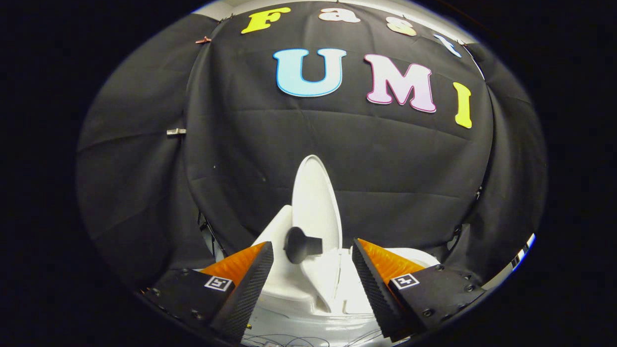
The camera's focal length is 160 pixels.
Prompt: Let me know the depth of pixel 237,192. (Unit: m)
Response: 0.835 m

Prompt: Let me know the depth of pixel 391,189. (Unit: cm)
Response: 71.1 cm

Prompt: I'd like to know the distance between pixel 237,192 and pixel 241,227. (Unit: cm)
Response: 30.8 cm

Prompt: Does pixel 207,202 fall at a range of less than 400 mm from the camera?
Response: nope

